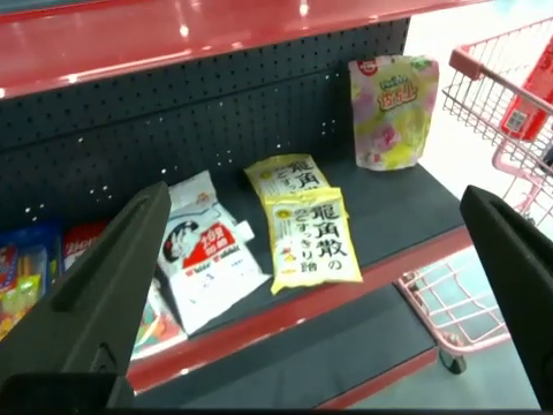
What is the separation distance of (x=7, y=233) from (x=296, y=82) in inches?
20.67

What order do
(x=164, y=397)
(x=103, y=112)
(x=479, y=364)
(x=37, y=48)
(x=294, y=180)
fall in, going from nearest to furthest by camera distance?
(x=37, y=48) → (x=103, y=112) → (x=294, y=180) → (x=164, y=397) → (x=479, y=364)

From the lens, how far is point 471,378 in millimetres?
932

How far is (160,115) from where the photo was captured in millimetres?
596

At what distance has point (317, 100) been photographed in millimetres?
687

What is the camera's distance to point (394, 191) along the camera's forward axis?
0.679 m

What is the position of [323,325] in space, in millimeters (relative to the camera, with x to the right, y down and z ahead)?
(115, 287, 908)

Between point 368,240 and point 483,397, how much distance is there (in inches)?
24.90

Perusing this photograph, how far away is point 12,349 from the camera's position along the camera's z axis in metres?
0.072

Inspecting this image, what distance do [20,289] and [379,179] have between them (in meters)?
0.596

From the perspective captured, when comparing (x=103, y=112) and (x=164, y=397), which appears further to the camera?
(x=164, y=397)

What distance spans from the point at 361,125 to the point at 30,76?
0.553 meters

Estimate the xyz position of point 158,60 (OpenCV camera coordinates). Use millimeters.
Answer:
(-71, -89, 231)

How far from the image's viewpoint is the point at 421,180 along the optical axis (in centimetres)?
69.8

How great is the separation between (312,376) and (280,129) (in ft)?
1.780

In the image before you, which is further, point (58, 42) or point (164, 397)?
point (164, 397)

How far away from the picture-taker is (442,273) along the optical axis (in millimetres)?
1135

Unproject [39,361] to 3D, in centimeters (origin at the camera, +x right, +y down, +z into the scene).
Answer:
(-4.3, 2.8, 6.9)

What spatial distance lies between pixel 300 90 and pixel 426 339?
2.119 feet

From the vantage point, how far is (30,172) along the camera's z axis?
1.883 feet

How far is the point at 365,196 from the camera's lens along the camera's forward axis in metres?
0.673

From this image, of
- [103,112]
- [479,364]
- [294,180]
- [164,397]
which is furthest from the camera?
[479,364]

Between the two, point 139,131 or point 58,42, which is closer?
point 58,42
